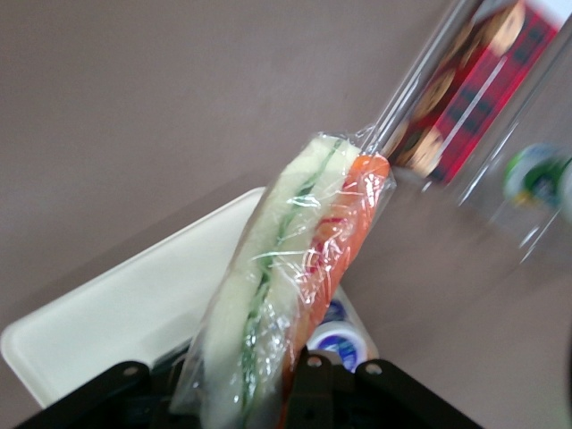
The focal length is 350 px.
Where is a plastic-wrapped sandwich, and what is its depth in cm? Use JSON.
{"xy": [308, 225], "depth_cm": 13.7}
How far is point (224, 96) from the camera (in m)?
0.366
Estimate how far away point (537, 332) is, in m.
0.420
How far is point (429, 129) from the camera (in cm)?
26.5
